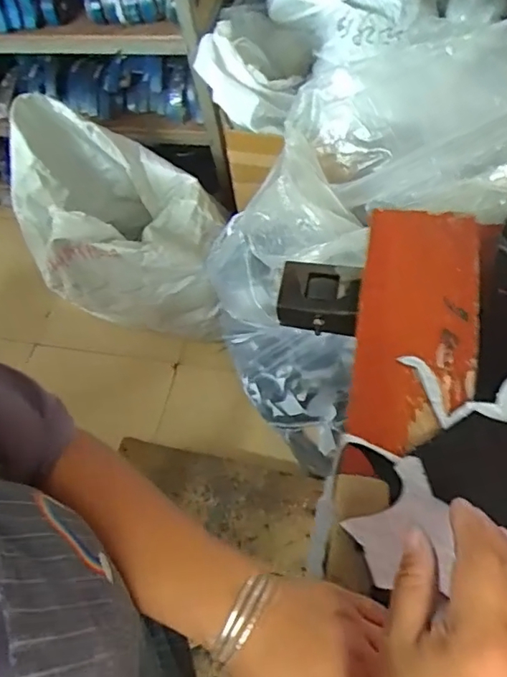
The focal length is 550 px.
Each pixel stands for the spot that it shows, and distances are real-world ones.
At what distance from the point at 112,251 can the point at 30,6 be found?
532 millimetres

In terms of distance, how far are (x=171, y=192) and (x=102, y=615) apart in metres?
1.243

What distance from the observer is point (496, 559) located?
27.6cm

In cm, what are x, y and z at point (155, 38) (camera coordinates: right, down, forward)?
(-21.0, -64.5, 118.0)

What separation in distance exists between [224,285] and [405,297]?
0.431 metres

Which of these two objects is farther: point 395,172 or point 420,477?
point 395,172

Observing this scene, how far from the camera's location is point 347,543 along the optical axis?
1.328ft

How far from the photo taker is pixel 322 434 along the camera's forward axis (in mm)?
1143

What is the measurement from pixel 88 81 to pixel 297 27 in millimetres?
564

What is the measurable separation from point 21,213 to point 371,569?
1.254m

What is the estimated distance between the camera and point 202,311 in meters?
1.507

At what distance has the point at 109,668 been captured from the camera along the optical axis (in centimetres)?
25.6

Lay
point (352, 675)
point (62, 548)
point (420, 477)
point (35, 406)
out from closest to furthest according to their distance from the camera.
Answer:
point (62, 548) < point (352, 675) < point (35, 406) < point (420, 477)

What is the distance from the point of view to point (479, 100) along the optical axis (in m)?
0.820

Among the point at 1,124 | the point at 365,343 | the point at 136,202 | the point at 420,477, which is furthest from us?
the point at 136,202

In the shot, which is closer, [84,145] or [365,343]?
[365,343]

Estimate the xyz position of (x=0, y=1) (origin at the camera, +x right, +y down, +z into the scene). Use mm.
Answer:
(-526, -699, 1143)

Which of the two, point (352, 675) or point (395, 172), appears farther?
point (395, 172)

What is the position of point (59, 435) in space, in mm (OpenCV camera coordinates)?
(-134, 67, 386)

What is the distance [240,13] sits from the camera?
128.4 cm

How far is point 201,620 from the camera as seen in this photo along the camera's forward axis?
347 millimetres

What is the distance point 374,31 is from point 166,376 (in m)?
1.026

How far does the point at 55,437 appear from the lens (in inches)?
15.03
